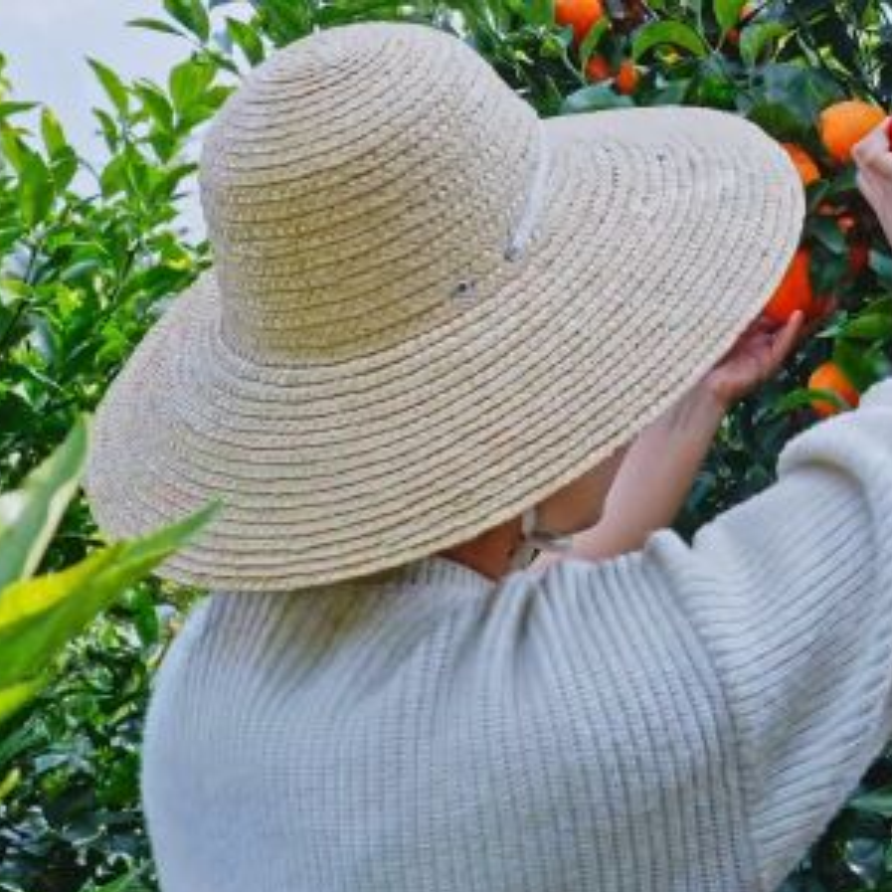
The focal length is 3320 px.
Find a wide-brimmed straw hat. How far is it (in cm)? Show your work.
Location: (425, 305)
Opposite edges: (90, 484), (759, 132)
Span in pixels = sqrt((759 - 90)**2 + (484 - 132)**2) = 756 px
True span ~ 37.9 cm
Depth = focal length * true span / span in pixels = 3320 * 37.9 / 756 = 166.4 cm
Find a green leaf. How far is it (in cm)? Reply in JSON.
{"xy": [61, 604], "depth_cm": 110.3}
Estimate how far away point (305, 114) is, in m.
1.632
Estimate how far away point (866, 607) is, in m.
1.595
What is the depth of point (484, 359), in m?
1.653
